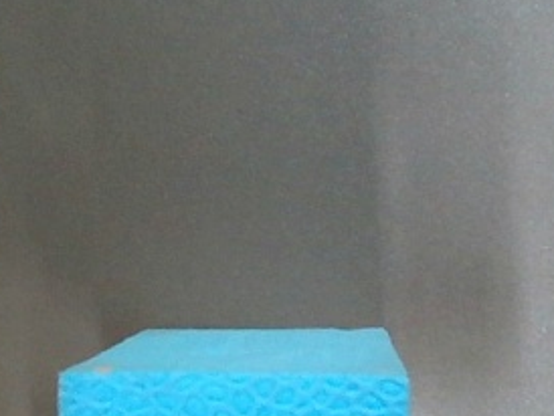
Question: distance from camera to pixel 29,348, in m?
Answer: about 0.199 m

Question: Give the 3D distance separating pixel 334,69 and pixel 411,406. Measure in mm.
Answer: about 83 mm

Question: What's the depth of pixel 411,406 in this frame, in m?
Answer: about 0.186 m

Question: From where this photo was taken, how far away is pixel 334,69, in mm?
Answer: about 189 mm

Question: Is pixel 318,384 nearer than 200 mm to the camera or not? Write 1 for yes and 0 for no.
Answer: 1

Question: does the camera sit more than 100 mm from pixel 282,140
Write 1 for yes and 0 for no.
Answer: 1

